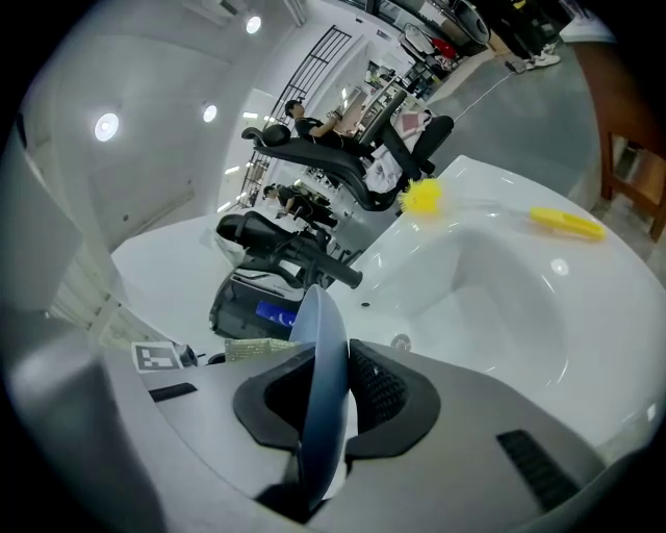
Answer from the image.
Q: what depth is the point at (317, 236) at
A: 1300mm
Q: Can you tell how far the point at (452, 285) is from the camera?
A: 258mm
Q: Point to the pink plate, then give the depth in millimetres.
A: I can't find the pink plate in this picture.
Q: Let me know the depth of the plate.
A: 80mm
